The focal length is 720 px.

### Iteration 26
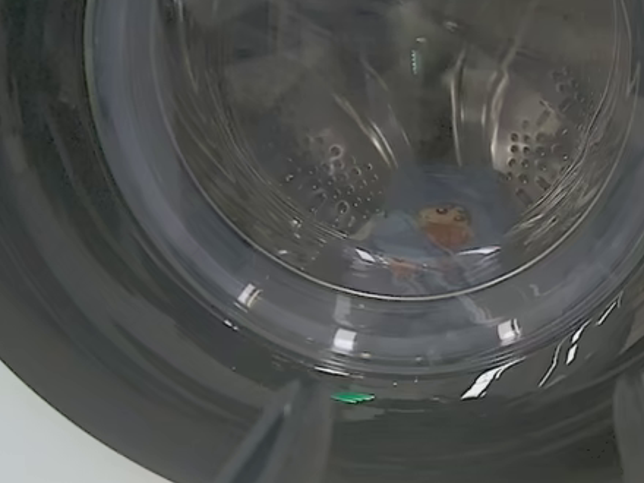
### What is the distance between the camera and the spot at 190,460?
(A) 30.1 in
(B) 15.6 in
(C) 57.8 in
B

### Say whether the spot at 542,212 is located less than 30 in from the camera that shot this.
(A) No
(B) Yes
B

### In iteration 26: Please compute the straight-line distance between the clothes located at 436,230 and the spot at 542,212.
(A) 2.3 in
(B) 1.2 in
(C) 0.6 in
A


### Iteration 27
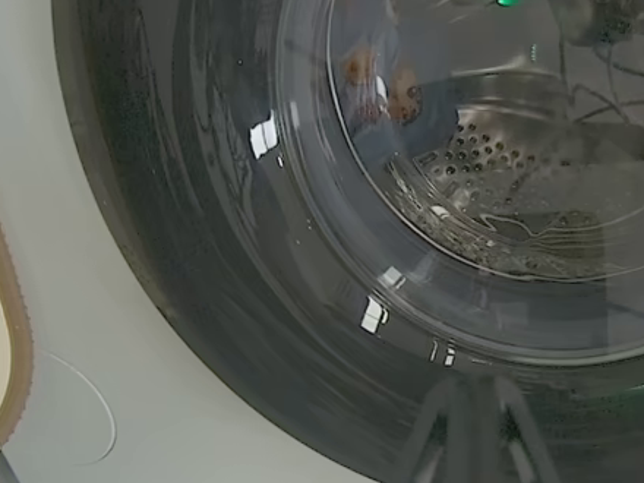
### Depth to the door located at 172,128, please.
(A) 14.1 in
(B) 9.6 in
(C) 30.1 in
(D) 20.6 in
A

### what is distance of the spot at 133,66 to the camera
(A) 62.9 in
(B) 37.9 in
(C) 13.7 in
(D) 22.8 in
C

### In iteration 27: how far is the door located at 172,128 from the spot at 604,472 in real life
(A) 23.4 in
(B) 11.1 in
B

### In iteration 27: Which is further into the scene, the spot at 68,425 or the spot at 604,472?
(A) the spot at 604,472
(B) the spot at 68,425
B

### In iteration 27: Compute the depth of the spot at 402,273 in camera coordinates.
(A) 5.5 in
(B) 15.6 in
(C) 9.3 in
B

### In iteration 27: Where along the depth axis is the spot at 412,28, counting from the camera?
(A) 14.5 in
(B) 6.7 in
A

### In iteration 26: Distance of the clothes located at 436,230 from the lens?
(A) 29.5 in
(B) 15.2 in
B

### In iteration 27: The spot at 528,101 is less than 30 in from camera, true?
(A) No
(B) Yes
B

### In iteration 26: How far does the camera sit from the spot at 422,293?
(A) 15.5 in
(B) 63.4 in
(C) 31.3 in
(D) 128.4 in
A

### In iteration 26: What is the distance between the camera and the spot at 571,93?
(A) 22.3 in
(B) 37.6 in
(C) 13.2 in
C

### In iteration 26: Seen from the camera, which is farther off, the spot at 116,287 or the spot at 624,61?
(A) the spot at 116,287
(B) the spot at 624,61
A

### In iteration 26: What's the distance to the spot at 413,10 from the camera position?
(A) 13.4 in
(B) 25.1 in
A

